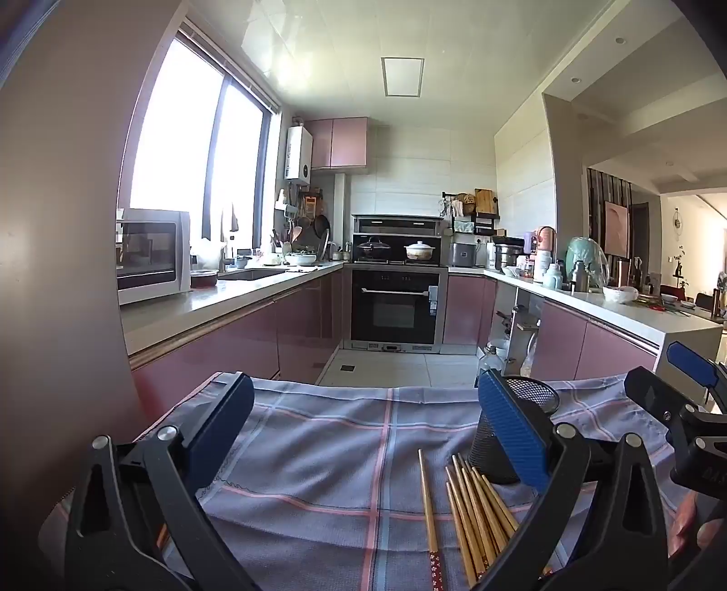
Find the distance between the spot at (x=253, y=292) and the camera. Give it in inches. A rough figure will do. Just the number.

35

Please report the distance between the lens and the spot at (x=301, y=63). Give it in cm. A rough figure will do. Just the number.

148

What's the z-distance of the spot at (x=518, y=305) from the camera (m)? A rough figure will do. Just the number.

1.65

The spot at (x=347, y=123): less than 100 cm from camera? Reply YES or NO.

NO

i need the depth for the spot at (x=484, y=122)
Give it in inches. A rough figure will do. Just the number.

90

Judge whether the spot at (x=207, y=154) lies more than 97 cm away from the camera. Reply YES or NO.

YES

